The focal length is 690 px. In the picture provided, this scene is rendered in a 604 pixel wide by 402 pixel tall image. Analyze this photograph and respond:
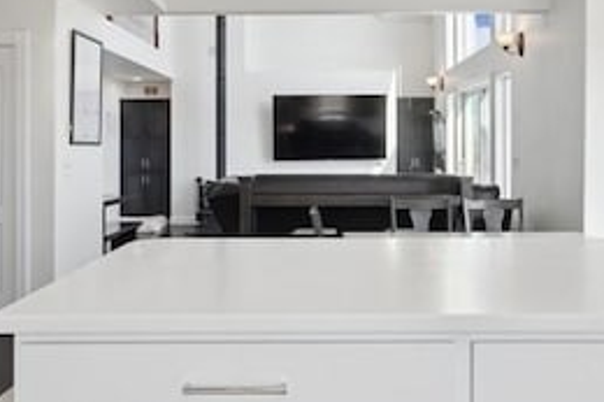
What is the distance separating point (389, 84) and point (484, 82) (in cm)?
342

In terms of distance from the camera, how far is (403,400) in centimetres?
125

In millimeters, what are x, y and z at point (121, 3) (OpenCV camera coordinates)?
(-1332, -1492, 5172)

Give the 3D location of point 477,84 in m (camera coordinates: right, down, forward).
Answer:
(2.33, -1.55, 8.86)

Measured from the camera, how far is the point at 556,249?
6.36 ft

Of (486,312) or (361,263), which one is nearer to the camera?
(486,312)

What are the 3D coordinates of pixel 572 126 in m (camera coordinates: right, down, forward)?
(1.94, -0.54, 4.77)

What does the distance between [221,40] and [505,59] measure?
18.8 feet

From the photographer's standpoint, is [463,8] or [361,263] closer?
[361,263]

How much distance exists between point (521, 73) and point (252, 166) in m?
6.54

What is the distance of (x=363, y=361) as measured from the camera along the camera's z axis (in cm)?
124

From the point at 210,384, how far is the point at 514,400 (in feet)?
1.76

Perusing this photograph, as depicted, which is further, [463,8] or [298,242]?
[463,8]

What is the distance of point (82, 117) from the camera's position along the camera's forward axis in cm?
525

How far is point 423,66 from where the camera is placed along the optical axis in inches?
481

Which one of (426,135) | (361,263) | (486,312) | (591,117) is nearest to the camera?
(486,312)

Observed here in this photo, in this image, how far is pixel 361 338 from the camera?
124 centimetres

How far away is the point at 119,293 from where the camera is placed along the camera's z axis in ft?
4.68

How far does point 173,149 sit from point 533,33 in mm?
6860

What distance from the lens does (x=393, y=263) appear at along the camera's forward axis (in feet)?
5.63

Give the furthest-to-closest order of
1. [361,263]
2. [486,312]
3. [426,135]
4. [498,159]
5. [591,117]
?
1. [426,135]
2. [498,159]
3. [591,117]
4. [361,263]
5. [486,312]

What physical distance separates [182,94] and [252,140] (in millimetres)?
1453

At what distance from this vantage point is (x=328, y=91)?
11.7m
